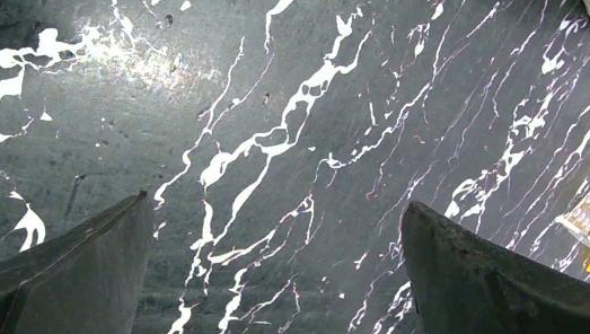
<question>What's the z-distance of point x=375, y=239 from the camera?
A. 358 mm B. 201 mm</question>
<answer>A</answer>
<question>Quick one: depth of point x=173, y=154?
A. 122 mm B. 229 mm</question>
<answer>B</answer>
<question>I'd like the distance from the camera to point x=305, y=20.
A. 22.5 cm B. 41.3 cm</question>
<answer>A</answer>
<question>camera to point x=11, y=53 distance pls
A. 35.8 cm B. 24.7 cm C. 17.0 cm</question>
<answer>C</answer>
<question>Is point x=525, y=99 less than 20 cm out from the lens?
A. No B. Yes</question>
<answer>A</answer>
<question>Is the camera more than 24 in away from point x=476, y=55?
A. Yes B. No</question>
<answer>B</answer>
